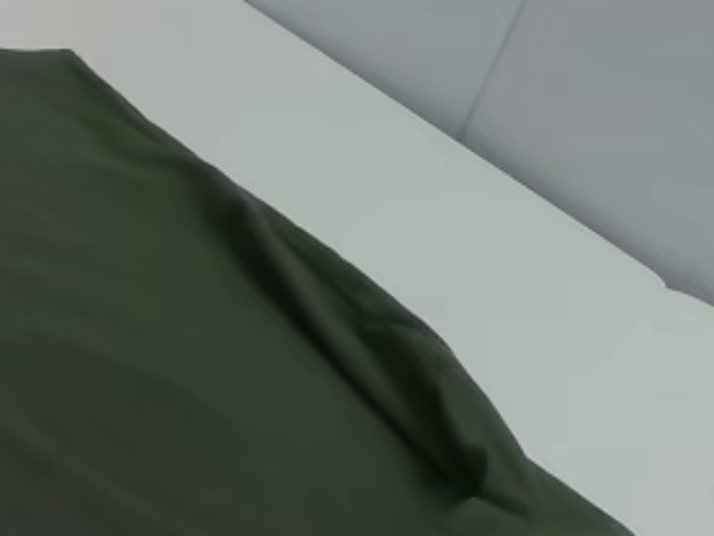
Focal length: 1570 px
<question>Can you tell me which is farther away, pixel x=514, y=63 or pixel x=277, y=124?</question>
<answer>pixel x=514, y=63</answer>
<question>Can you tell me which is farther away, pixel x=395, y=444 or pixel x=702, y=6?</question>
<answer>pixel x=702, y=6</answer>
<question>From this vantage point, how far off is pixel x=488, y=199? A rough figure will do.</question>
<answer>around 39 inches</answer>
